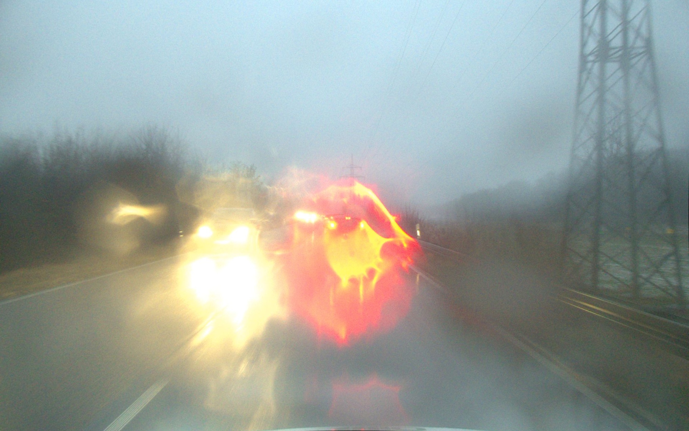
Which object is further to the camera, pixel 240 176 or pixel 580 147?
pixel 240 176

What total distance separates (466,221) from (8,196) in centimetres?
1394

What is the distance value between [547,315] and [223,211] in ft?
53.0

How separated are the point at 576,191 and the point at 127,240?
21266 mm

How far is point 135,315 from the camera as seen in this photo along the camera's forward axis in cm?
859

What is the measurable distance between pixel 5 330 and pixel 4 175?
12.8 metres

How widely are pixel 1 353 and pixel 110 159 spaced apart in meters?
23.8

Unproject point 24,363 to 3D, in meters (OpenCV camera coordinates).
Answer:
(-3.32, 1.47, 5.90)

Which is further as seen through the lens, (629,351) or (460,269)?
(460,269)

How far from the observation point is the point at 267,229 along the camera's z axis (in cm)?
2293

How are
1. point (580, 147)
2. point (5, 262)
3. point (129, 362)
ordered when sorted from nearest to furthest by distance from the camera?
1. point (129, 362)
2. point (5, 262)
3. point (580, 147)

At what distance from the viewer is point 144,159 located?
37.7 meters

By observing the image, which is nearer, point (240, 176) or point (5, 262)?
point (5, 262)

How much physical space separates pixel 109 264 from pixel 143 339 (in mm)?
10266

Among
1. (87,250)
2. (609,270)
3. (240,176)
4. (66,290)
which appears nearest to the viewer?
(609,270)

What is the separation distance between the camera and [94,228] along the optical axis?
78.8 feet

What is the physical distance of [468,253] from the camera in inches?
575

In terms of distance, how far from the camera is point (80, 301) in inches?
386

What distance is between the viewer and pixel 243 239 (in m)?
22.7

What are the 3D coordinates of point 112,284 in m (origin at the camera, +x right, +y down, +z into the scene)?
(-4.94, 1.43, 12.06)

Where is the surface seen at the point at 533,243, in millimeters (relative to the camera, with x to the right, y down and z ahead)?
(3408, 564, 10795)

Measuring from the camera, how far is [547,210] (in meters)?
11.1

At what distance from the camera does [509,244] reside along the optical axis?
11.8m
